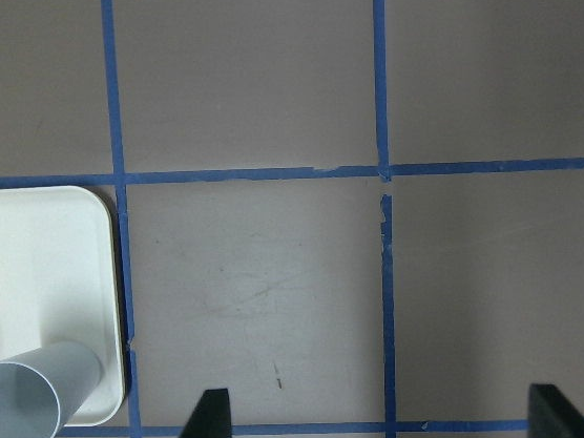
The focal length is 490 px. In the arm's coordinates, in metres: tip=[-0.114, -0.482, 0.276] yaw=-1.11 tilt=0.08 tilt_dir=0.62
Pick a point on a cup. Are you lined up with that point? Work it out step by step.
Cup: pixel (47, 380)
Spot straight below the gripper: (359, 273)
Error right in the picture ≈ -0.243 m
Error up in the picture ≈ -0.068 m
Picture right, in the arm's axes = (cos(yaw), sin(yaw)) = (cos(-1.11), sin(-1.11)) = (0.445, -0.896)
Picture up, in the arm's axes = (-sin(yaw), cos(yaw)) = (0.896, 0.445)
Move = error right × picture right + error up × picture up = -0.243 × (0.445, -0.896) + (-0.068) × (0.896, 0.445) = (-0.169, 0.187) m
Goal = tip + move = (-0.114, -0.482) + (-0.169, 0.187) = (-0.283, -0.295) m
Distance to move = √((-0.169)² + 0.187²) = 0.252 m
Lined up (within 0.02 m)? 0.252 ≥ 0.02, so no
